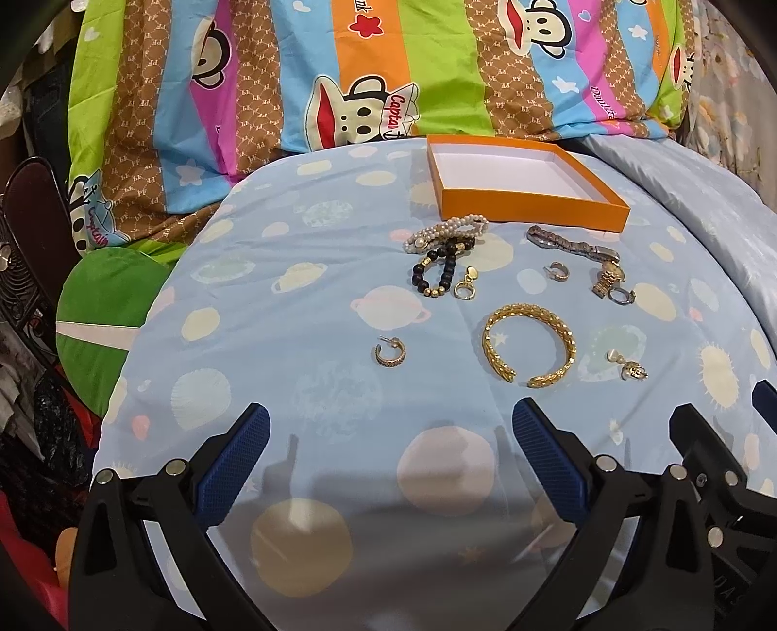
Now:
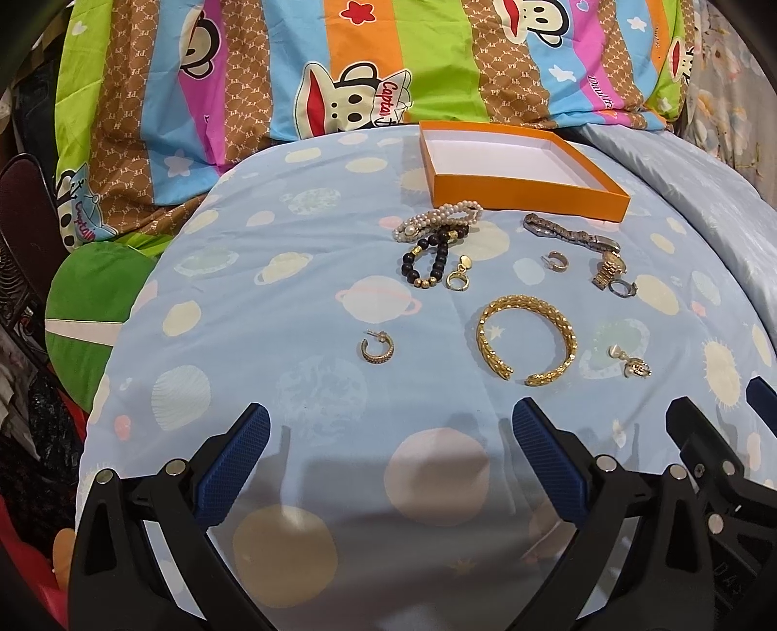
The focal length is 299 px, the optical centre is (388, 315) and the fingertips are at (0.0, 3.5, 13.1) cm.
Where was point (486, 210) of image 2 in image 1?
[491, 223]
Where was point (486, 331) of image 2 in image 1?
[491, 337]
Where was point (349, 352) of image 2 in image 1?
[364, 357]
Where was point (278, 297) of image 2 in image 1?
[295, 305]
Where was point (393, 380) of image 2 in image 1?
[405, 382]
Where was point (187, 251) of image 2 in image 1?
[202, 259]
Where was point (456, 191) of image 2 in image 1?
[463, 205]
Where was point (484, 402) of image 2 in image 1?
[489, 403]
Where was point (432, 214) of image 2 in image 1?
[440, 227]
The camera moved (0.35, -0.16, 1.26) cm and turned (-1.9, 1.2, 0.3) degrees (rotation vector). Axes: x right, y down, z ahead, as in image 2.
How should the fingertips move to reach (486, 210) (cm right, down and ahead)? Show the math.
Same point in image 1: (491, 223)
Lens distortion: small
Corrected for the turn = (491, 223) rotated by (1.9, -1.2, -0.3) degrees = (485, 212)
Parallax in y = 212 - 210 = 2 px, too small to triangulate
Depth by eye: about 24.2 cm
Right of the camera: about 8.6 cm
Down from the camera: about -9.2 cm
Offset = (right, down, depth) - fingertips = (8.6, -9.2, 24.2) - (0.0, 3.5, 13.1) = (8.6, -12.7, 11.1) cm
Between the fingers? no
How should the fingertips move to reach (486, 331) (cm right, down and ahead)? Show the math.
Same point in image 1: (491, 337)
Lens distortion: small
Corrected for the turn = (491, 337) rotated by (1.9, -1.2, -0.3) degrees = (484, 326)
Parallax in y = 326 - 331 = -5 px, too small to triangulate
Depth by eye: about 16.3 cm
Right of the camera: about 5.6 cm
Down from the camera: about 0.9 cm
Offset = (right, down, depth) - fingertips = (5.6, 0.9, 16.3) - (0.0, 3.5, 13.1) = (5.6, -2.6, 3.2) cm
Between the fingers? no
